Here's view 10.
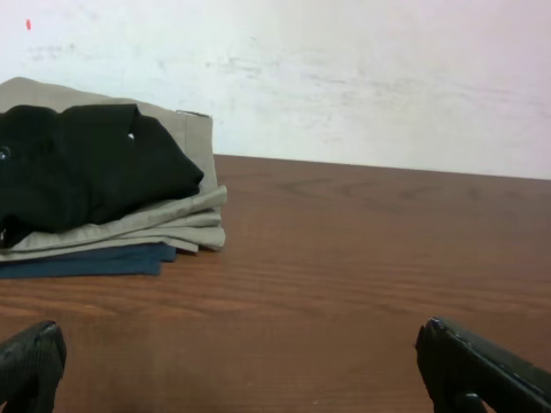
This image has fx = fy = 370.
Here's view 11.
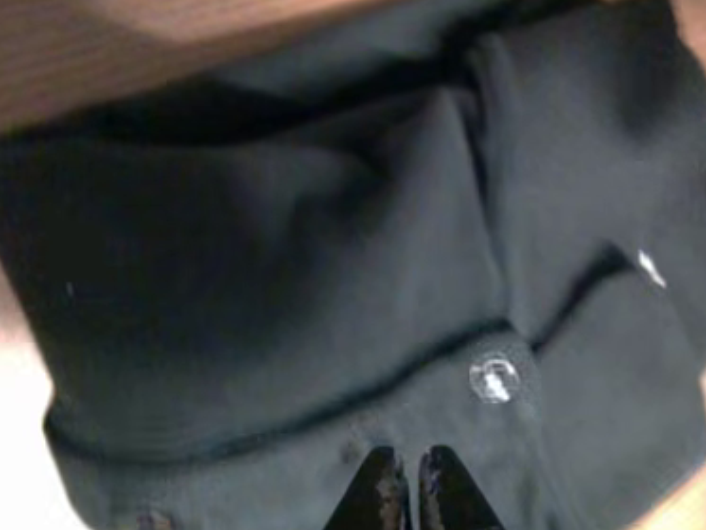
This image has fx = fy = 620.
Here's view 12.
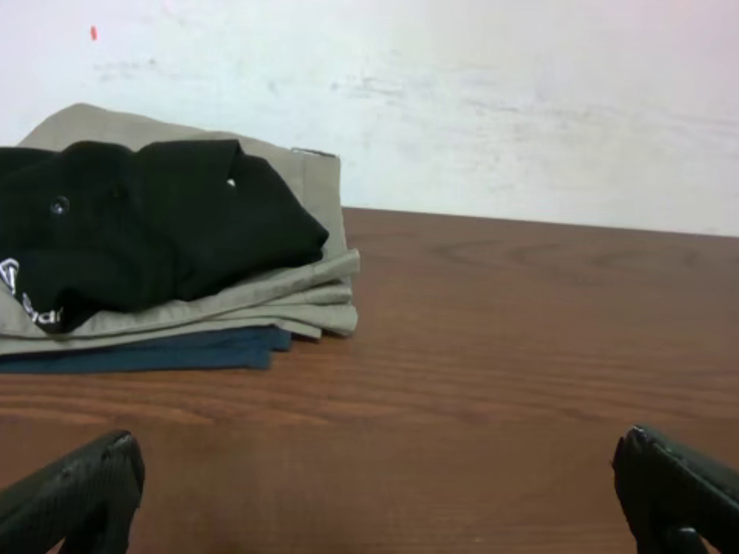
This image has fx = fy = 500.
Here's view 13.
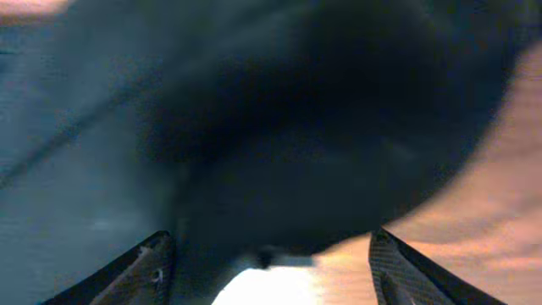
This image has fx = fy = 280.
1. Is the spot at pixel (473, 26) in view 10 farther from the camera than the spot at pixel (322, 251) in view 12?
yep
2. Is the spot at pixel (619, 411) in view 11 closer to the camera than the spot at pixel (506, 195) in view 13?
nope
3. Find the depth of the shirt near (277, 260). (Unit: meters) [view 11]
0.132 metres
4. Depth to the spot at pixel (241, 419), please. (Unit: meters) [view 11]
0.130 metres
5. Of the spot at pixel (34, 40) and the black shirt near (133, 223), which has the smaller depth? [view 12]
the black shirt near (133, 223)
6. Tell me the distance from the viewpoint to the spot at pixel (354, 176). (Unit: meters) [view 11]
0.143 metres
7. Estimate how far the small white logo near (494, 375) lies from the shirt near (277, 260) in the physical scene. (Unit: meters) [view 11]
0.066 metres
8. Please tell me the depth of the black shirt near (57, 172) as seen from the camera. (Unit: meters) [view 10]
0.324 metres
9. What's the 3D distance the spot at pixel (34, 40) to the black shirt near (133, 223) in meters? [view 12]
0.296 metres
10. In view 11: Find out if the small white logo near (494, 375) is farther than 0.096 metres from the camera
yep
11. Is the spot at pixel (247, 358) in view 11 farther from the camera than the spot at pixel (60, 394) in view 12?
nope
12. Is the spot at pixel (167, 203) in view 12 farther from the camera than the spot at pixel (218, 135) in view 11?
yep
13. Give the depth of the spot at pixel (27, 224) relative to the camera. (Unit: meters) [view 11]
0.126 metres
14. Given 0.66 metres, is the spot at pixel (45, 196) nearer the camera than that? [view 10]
yep
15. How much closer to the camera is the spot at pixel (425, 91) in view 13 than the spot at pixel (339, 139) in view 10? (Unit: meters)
0.519 metres
